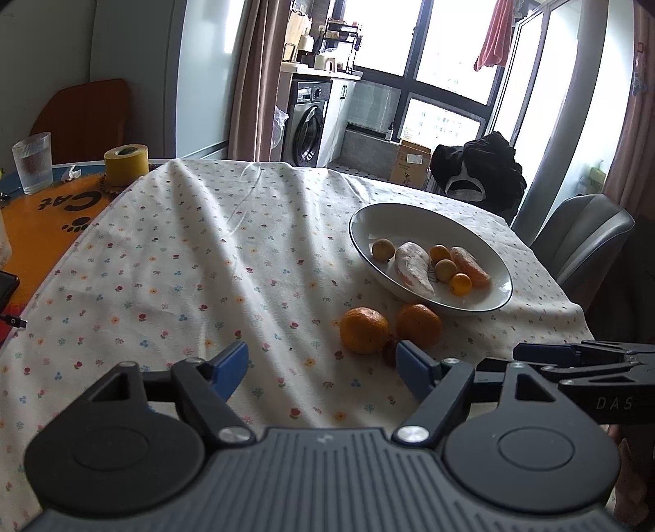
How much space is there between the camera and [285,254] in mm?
337

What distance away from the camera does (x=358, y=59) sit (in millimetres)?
2364

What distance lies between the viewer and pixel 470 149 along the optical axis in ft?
3.756

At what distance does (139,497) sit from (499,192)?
138.6cm

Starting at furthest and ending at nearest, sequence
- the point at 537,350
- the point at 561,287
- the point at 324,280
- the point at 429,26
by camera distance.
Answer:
the point at 429,26 → the point at 561,287 → the point at 324,280 → the point at 537,350

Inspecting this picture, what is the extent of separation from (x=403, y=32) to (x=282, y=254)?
2906 mm

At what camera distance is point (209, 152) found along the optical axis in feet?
3.499

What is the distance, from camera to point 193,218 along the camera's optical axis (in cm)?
34.7

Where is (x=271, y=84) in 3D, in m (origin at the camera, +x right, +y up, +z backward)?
(-0.225, 0.822, -1.128)

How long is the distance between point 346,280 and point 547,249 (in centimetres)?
123.0

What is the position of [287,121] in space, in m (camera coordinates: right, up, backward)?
(-0.200, 0.864, -1.582)

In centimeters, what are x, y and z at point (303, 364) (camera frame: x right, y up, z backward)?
(-1.5, -7.2, -23.0)

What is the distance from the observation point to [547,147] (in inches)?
39.89

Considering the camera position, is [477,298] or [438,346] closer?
[438,346]

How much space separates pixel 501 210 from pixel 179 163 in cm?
122.7

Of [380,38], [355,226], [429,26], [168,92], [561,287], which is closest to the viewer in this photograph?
[355,226]

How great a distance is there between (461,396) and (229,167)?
0.533 m

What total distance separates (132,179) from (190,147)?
63.0 centimetres

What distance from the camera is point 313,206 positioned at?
427 mm

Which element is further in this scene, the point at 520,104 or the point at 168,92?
the point at 520,104

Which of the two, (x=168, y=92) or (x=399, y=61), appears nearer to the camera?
(x=168, y=92)

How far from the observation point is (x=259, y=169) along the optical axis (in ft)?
1.728

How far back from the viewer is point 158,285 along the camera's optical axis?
0.259 meters
